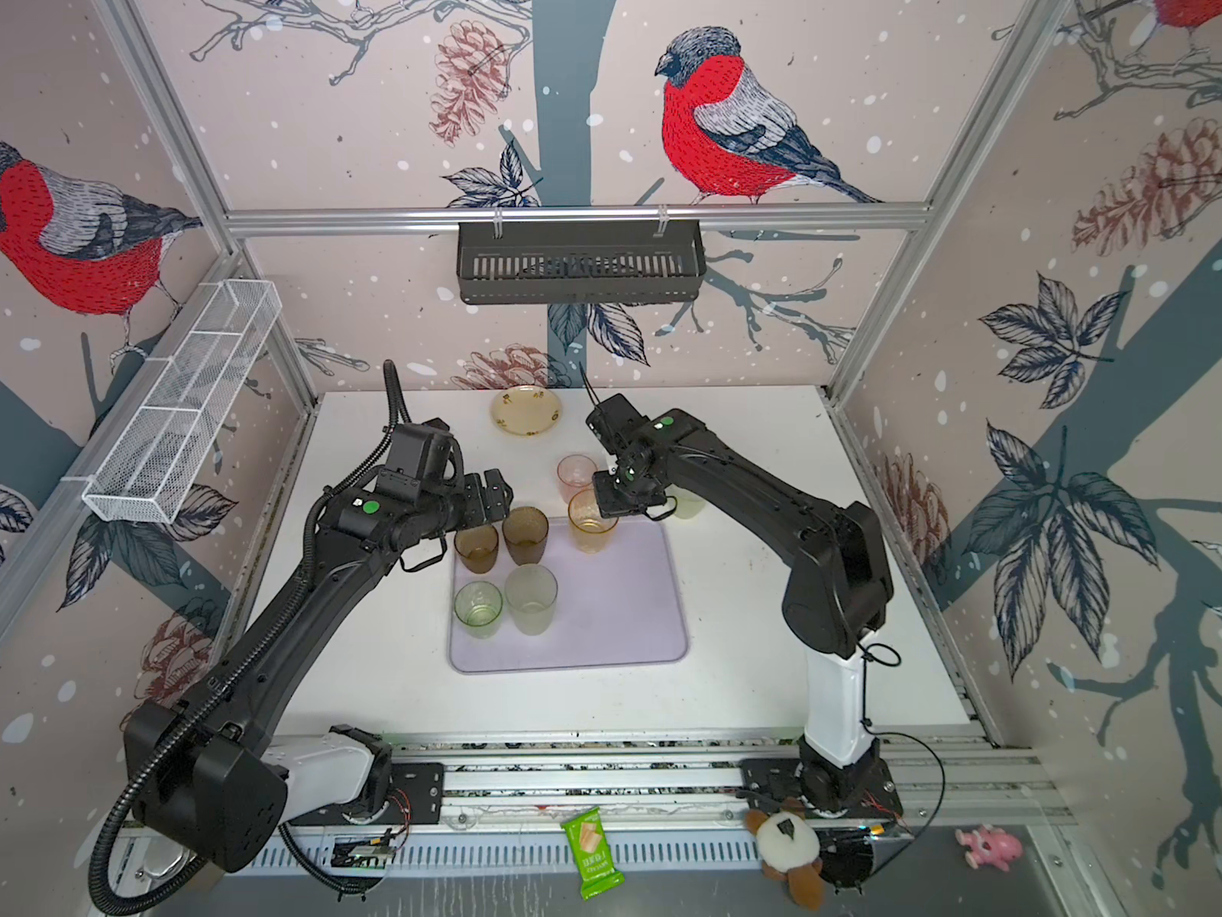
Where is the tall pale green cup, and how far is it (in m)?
(531, 600), 0.907 m
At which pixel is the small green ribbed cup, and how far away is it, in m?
(478, 605), 0.905 m
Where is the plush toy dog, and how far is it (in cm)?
(788, 841), 68.1 cm
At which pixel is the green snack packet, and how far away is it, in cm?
(587, 838), 70.0 cm
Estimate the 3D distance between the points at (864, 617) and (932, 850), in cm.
41.3
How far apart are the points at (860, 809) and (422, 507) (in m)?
0.689
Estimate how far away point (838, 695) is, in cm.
58.1
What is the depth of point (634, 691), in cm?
84.5
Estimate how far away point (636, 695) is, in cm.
83.9
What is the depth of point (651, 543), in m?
0.988
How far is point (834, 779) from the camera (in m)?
0.646
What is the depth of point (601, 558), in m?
0.963
